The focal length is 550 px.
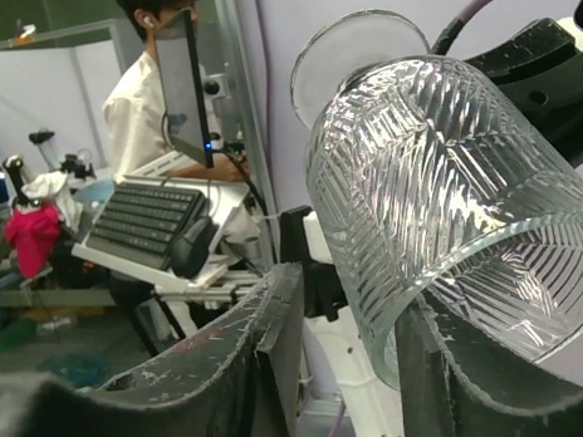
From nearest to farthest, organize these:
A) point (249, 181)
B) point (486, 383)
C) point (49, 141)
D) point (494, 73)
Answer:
point (486, 383) < point (494, 73) < point (249, 181) < point (49, 141)

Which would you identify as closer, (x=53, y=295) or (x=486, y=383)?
(x=486, y=383)

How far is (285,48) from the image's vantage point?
2.696 feet

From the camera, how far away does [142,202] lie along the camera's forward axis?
1034mm

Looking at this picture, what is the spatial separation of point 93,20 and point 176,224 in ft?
11.204

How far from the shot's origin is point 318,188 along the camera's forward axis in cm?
15.8

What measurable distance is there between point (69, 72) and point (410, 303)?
3.943 meters

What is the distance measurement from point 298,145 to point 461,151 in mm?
748

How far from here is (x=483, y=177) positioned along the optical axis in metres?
0.118

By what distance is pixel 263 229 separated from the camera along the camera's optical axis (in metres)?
0.920

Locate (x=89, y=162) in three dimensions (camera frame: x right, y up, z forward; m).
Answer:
(-1.307, 0.371, 3.732)

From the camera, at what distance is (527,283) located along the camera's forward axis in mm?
145

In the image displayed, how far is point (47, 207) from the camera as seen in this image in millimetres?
2899

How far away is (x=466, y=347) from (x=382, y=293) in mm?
39

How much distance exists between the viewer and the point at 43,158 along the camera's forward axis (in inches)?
148.62

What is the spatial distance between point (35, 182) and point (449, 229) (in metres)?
3.139

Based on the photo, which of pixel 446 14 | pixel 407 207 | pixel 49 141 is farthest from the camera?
pixel 49 141

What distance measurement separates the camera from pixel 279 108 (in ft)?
2.812

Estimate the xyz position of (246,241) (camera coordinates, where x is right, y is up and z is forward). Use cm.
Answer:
(-7.3, -3.9, 94.2)

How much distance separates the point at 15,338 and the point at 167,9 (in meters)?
2.763

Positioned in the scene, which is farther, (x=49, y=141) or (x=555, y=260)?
(x=49, y=141)

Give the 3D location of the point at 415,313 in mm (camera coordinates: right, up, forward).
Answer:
(24, -18, 104)

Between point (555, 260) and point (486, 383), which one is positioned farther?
point (555, 260)
